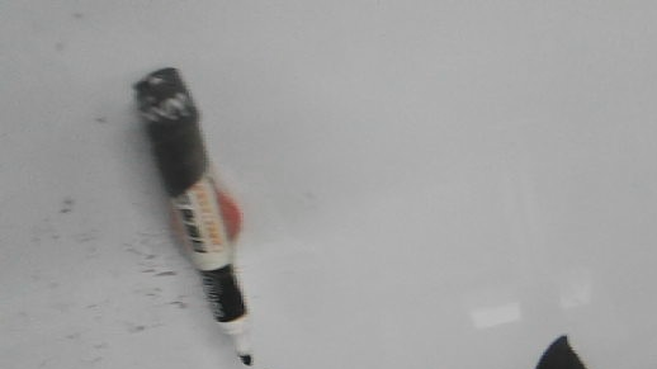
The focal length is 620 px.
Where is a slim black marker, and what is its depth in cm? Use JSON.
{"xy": [168, 108], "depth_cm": 23.0}
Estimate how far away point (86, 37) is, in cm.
23.8
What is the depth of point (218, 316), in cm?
28.1
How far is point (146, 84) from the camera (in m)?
0.234
